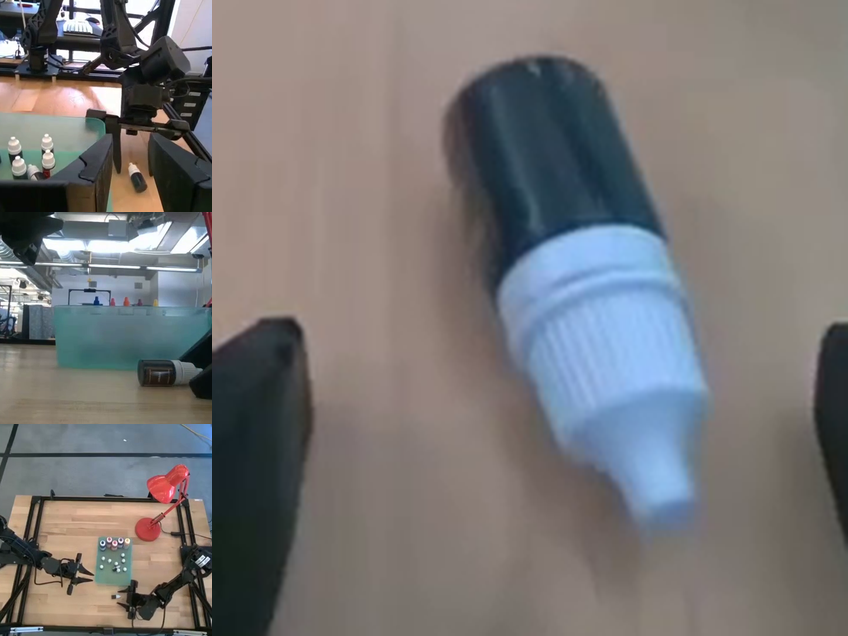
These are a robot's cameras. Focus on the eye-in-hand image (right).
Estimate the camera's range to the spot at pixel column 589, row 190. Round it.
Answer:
10cm
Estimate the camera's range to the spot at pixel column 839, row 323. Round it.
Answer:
11cm
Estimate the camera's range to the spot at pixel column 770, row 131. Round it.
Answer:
13cm
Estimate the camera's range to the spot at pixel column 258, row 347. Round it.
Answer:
9cm
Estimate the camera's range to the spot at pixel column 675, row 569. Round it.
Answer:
10cm
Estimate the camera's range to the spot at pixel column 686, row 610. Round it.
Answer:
10cm
